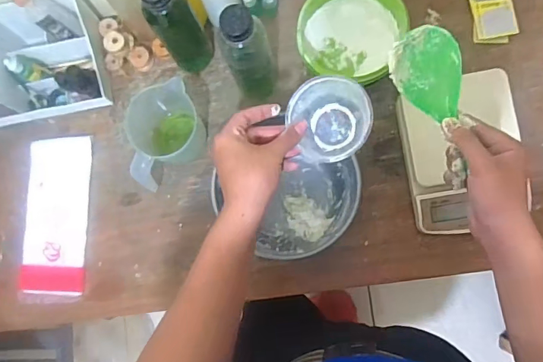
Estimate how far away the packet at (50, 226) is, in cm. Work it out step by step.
Endpoints: (60, 138), (51, 295)
Actual span ≈ 25.6 cm
Apparent span = √((60 - 51)² + (295 - 138)²) = 157 px
Focal length ≈ 450 px
Distance = focal length × actual span / apparent span = 450 × 25.6 / 157 = 73.4 cm
